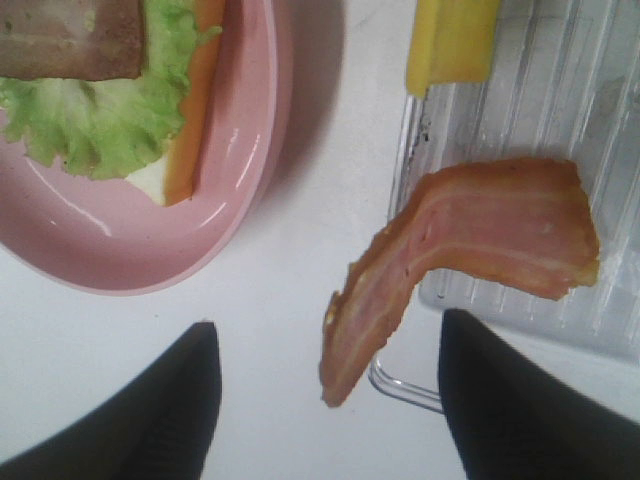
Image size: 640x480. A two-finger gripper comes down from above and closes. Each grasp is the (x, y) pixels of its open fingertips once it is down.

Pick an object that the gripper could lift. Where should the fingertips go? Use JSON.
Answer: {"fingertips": [[396, 422], [405, 141]]}

